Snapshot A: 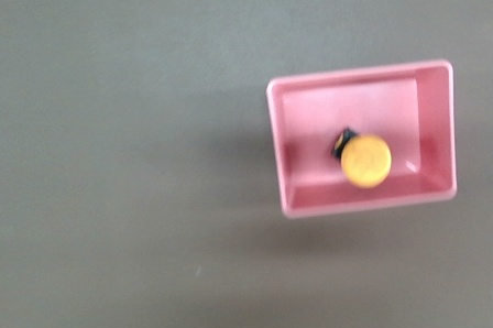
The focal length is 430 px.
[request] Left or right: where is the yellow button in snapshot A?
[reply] right
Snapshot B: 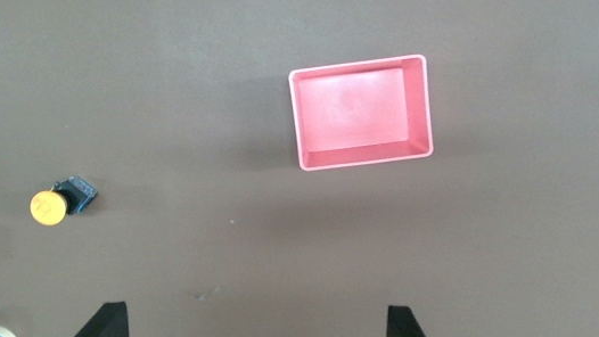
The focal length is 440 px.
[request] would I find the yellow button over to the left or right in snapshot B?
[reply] left
